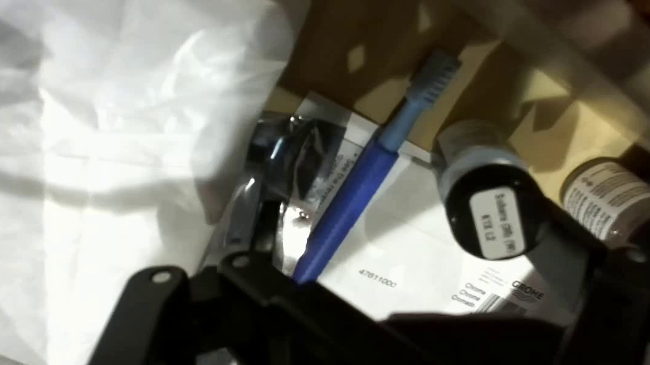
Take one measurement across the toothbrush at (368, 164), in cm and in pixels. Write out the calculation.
True size ≈ 1.3 cm
Endpoints: (357, 157), (386, 176)
Size in the image = √((386 − 357)² + (176 − 157)²) = 35 px
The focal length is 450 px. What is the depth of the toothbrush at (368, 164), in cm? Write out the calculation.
Depth = focal length × true size / size in the image = 450 × 1.3 / 35 = 16.7 cm
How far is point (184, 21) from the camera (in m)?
0.102
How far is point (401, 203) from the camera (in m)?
0.189
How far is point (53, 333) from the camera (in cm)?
13.8
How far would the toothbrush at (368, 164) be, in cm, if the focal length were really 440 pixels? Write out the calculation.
Depth = focal length × true size / size in the image = 440 × 1.3 / 35 = 16.3 cm
